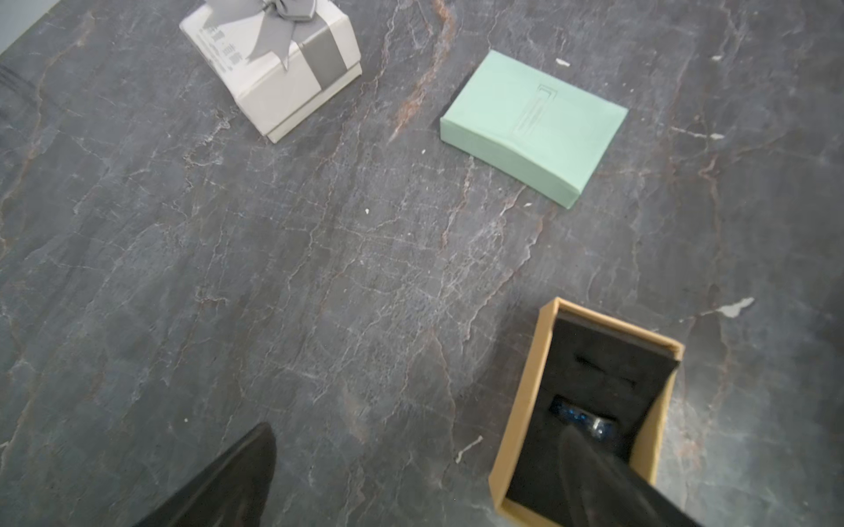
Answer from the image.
By how much should the gripper move forward to bring its tips level with the grey bow?
(1) 3 in (2) 11 in (3) 1 in (4) 5 in
(4) 5 in
The grey bow: does the gripper go up or down in its camera picture to point straight at it?
(1) up (2) down
(1) up
how far is the lift-off lid box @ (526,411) away from the gripper tips
(1) 2 in (2) 5 in (3) 3 in
(1) 2 in
sideways move needed to align with the grey bow?
(1) left by 3 in (2) right by 3 in
(1) left by 3 in
